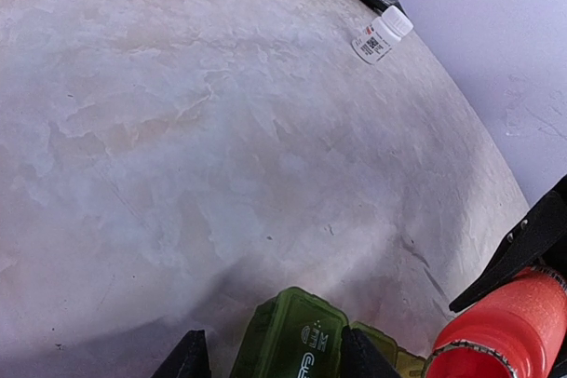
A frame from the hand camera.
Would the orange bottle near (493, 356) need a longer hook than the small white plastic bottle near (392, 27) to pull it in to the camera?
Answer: no
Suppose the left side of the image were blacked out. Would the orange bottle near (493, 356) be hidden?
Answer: no
